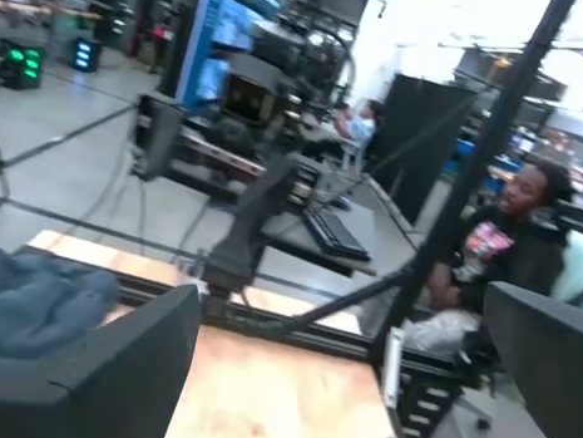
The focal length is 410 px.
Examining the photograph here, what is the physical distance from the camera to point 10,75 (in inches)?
170.83

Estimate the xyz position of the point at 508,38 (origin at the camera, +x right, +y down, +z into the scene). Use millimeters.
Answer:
(2369, -1971, 4367)

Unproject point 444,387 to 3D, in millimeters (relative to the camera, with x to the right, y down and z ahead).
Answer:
(341, 374, 886)

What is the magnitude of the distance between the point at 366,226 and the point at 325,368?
0.706 meters

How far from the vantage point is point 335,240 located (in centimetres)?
117.8

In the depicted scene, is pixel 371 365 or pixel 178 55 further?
pixel 178 55

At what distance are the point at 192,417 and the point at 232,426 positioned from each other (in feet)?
0.204

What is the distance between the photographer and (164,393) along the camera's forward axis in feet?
0.283

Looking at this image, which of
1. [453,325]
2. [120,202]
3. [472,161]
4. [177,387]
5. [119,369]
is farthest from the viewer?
[120,202]

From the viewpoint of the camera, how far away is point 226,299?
2.651 feet

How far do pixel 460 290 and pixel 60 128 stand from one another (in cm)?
379.1

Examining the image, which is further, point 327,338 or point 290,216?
point 290,216

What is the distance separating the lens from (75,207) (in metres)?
2.714

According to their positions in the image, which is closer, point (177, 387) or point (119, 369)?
point (119, 369)

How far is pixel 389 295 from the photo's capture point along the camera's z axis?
86.6 centimetres

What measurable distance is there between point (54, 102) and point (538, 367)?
5.245 m

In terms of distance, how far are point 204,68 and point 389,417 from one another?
98.9 cm

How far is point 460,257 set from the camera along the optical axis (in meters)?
1.849

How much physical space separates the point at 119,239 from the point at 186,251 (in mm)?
417

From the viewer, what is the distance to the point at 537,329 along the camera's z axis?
0.084 meters

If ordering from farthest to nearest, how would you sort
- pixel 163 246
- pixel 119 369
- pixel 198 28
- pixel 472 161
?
pixel 163 246 > pixel 198 28 > pixel 472 161 > pixel 119 369

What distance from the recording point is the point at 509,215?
5.268 feet

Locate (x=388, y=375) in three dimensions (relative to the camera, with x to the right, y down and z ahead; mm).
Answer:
(193, 312, 797)
